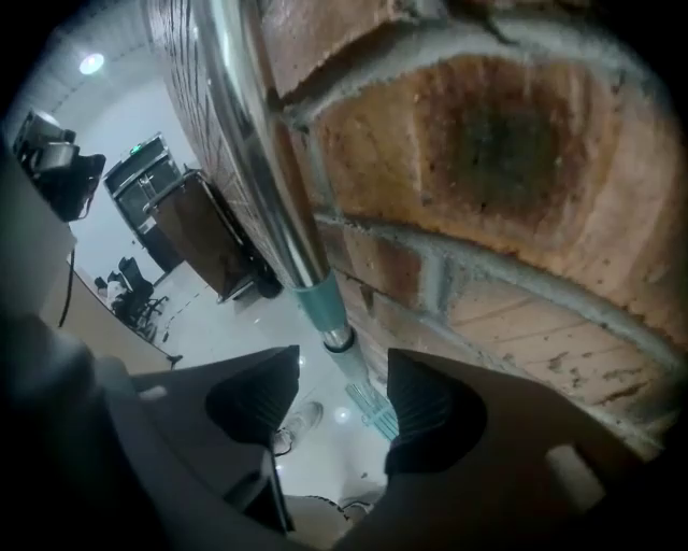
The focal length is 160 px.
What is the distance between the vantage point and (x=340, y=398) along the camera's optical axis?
0.642 metres

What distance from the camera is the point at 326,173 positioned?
0.071 m

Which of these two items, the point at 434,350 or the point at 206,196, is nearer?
the point at 434,350

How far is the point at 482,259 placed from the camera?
0.041m

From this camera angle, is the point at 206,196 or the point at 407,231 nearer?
the point at 407,231

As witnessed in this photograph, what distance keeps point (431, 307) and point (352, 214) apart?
62 mm

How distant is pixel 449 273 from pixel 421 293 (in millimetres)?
23

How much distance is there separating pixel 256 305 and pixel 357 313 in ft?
4.437

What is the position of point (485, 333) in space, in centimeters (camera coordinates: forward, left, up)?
(5.6, -6.2, -2.8)

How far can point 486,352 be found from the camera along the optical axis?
0.200 ft

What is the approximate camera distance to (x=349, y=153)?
0.174 ft

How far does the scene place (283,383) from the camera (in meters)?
0.070

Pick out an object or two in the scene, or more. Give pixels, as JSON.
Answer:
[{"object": "brick wall", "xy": [505, 150]}, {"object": "mop", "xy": [264, 161]}]

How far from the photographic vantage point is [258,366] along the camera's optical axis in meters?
0.055

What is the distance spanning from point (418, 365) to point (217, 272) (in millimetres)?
1380

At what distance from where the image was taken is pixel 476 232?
0.126 ft

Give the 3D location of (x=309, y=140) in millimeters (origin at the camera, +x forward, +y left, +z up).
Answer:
(62, 16, 59)

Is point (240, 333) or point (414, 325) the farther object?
point (240, 333)
